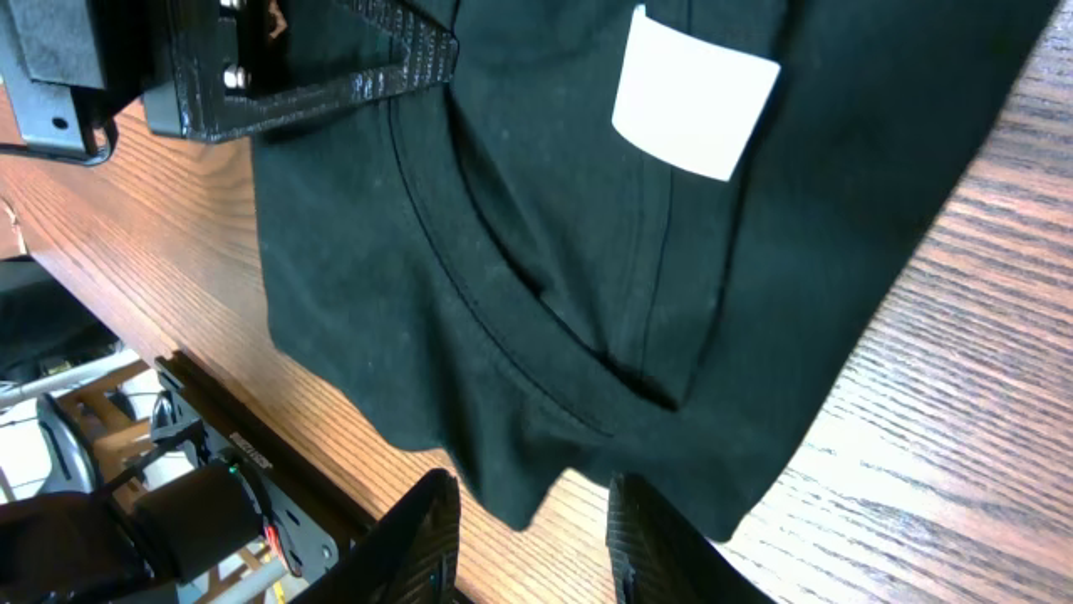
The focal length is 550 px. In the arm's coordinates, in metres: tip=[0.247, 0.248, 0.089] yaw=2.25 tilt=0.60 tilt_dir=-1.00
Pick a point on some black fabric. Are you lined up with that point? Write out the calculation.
Black fabric: at (567, 307)
Where the gripper would land if it went straight down: (698, 328)
Offset right in the picture: about -0.046 m
Offset up in the picture: about -0.004 m
Picture right, in the arm's axes = (cos(yaw), sin(yaw)) = (cos(2.25), sin(2.25)) = (-0.628, 0.778)
Picture up, in the arm's axes = (-sin(yaw), cos(yaw)) = (-0.778, -0.628)
Move = offset right * picture right + offset up * picture up = -0.046 * (-0.628, 0.778) + (-0.004) * (-0.778, -0.628) = (0.032, -0.033) m
New position = tip + move = (0.247, 0.248) + (0.032, -0.033) = (0.279, 0.215) m
Distance to move = sqrt(0.032^2 + (-0.033)^2) = 0.046 m
Lined up (within 0.02 m)? 0.046 >= 0.02, so no
